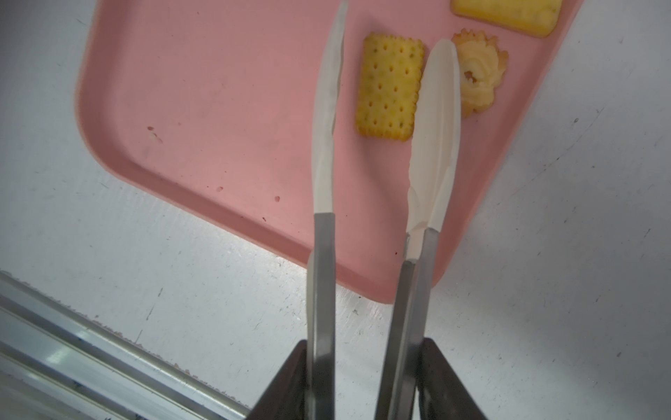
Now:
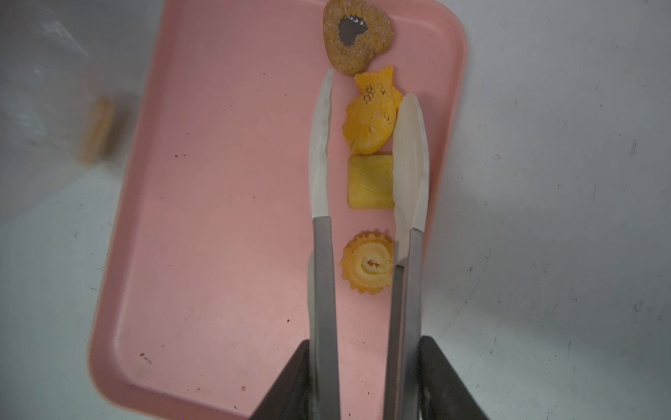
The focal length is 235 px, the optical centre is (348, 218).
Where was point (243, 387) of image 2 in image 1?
[277, 195]
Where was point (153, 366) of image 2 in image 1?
[164, 147]
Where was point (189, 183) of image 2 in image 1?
out of view
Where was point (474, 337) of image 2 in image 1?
[553, 200]
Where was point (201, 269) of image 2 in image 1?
[242, 33]
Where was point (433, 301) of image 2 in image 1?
[522, 147]
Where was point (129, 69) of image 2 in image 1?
out of view
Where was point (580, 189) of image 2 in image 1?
out of view
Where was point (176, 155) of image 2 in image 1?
out of view
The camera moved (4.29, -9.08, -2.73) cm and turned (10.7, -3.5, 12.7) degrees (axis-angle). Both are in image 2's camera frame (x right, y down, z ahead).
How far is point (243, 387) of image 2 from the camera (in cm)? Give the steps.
Same point in image 1: (277, 195)
Lens distortion: small, but non-square pixels can throw off triangulation
Estimated depth ≈ 16.7 cm
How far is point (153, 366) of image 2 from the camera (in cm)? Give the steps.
Same point in image 1: (164, 147)
Lens distortion: small, but non-square pixels can throw off triangulation
Estimated depth ≈ 17.4 cm
